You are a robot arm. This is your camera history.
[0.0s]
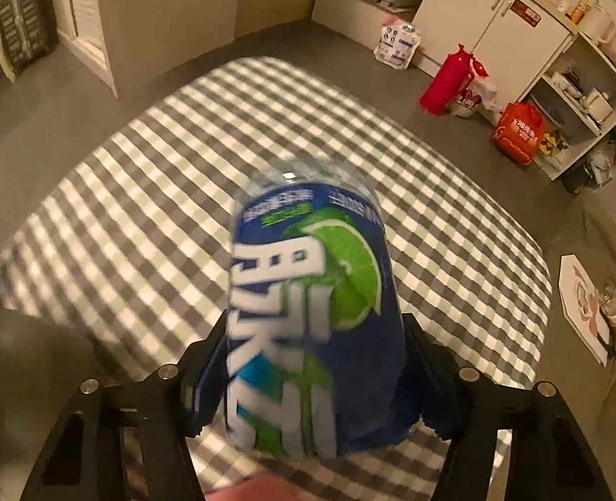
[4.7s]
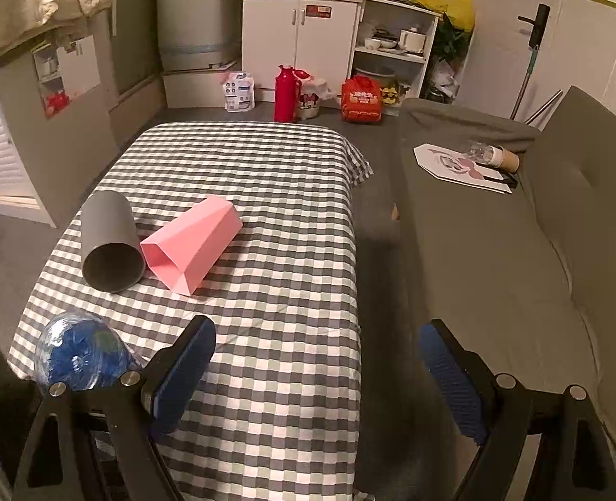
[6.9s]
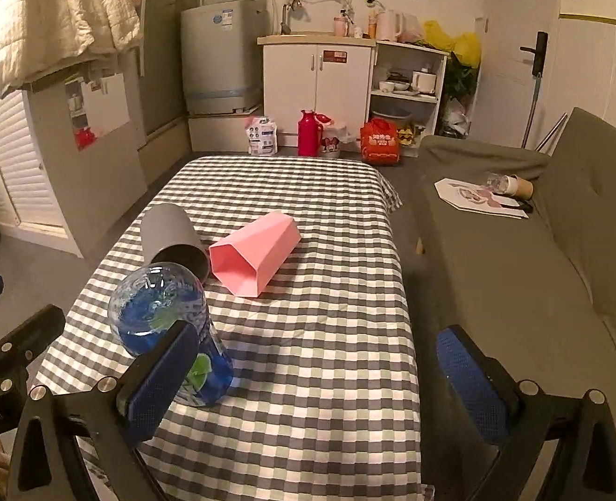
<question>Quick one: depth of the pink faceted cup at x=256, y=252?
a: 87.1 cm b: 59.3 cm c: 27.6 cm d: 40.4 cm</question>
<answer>c</answer>
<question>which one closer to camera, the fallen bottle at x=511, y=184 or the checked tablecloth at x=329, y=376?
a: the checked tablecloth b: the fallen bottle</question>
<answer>a</answer>
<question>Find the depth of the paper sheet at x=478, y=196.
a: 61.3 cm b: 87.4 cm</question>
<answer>b</answer>
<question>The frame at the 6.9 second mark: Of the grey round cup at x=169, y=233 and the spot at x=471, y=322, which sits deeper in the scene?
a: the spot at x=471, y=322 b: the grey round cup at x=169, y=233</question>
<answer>a</answer>
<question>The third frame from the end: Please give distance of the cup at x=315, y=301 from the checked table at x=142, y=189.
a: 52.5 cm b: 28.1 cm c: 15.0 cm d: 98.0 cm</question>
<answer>c</answer>
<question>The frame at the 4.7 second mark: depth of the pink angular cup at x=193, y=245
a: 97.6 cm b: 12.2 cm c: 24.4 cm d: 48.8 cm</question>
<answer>c</answer>
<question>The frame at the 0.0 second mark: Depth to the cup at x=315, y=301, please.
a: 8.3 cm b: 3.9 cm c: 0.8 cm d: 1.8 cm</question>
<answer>a</answer>
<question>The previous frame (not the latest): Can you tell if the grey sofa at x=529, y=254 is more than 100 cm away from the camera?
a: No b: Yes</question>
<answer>a</answer>
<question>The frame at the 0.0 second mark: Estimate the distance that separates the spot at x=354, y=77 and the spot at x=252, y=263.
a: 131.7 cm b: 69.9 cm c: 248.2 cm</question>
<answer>a</answer>
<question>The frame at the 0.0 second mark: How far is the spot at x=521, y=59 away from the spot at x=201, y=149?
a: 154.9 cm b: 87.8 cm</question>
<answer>a</answer>
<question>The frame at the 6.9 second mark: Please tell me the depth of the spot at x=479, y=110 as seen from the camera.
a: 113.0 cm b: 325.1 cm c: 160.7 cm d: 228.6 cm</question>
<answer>c</answer>
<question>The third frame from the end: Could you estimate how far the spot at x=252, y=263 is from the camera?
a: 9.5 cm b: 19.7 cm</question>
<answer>a</answer>
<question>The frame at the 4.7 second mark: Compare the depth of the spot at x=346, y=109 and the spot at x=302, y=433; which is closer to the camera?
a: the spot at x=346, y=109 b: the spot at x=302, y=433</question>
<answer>b</answer>
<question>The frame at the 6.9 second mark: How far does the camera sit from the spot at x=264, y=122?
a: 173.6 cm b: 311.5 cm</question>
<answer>a</answer>
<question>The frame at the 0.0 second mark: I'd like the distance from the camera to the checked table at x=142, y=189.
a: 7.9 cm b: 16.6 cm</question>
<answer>b</answer>
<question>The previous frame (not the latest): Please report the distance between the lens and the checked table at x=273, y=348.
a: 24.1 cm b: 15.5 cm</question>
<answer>a</answer>
